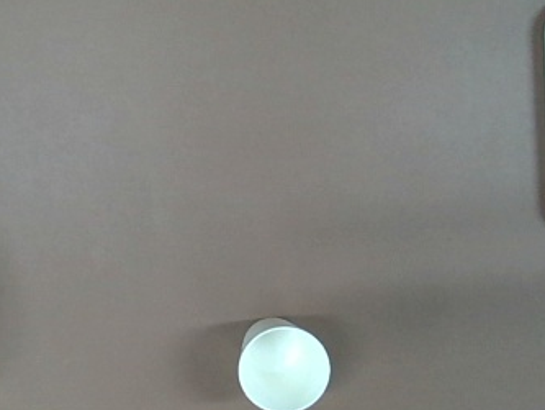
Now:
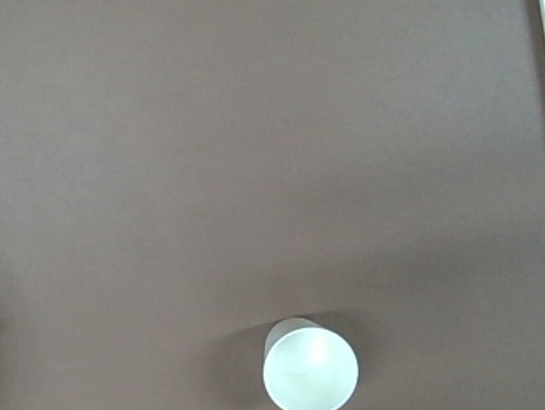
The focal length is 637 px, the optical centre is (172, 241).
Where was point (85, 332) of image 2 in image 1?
[71, 307]
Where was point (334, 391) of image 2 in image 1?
[305, 391]
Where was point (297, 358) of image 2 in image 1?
[272, 357]
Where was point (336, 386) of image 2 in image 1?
[307, 387]
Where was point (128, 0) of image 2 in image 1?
out of view
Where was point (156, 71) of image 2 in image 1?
[170, 63]
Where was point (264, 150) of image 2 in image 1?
[265, 152]
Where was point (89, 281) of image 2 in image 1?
[80, 258]
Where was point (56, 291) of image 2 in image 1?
[47, 264]
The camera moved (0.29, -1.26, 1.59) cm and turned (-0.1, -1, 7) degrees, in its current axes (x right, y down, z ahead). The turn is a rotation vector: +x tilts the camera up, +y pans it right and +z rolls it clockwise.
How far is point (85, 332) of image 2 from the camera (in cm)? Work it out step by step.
Match in image 1: (71, 307)
Lens distortion: small
Without the rotation = (71, 307) rotated by (0.1, 1, -7) degrees = (91, 317)
Shift in y = 317 - 332 = -15 px
Pixels from centre = 317 - 241 = 76 px
Depth = (focal length * move down - pixels from centre * move ahead) / shift = (637 * (-1.26) - 76 * 1.59) / (-15) = (-802.62 - 120.84) / (-15) = -923.46 / (-15) = 61.6 cm
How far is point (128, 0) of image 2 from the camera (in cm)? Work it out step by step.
Match in image 1: out of view, so can't triangulate
Depth ≈ 57.9 cm
